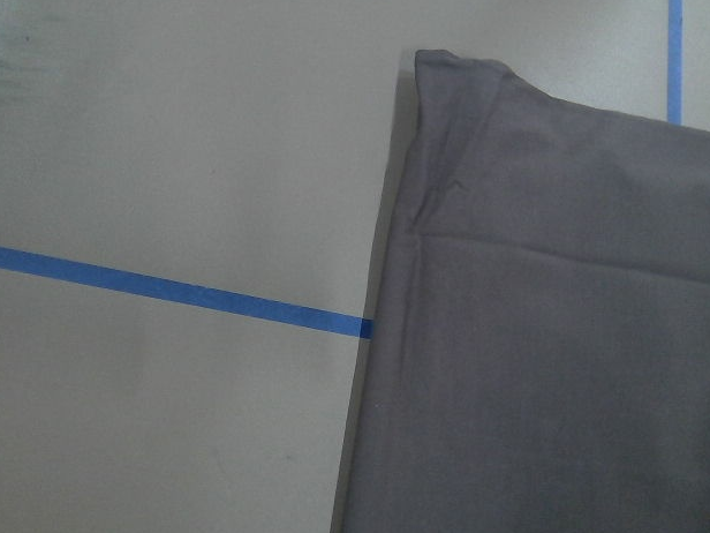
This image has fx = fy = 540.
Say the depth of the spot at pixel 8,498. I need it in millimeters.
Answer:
About 231 millimeters.
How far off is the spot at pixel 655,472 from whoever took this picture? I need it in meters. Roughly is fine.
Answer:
Somewhere near 0.28 meters.
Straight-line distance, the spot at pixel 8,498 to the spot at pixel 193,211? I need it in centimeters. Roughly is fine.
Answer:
~15 centimeters
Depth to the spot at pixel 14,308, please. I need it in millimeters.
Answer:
Roughly 250 millimeters from the viewpoint.
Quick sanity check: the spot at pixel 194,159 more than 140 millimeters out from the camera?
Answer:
yes
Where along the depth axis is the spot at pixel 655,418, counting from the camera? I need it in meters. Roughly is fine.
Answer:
0.28 meters from the camera.
